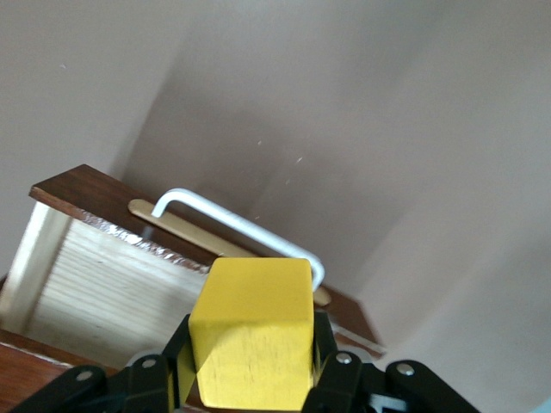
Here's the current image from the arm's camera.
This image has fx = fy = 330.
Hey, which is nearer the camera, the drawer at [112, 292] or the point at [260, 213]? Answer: the drawer at [112, 292]
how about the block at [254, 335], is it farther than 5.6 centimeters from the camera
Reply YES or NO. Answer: YES
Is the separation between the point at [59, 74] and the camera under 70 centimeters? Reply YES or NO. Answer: YES
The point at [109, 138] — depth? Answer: 40.2 centimeters
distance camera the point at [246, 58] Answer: 37.5 centimeters
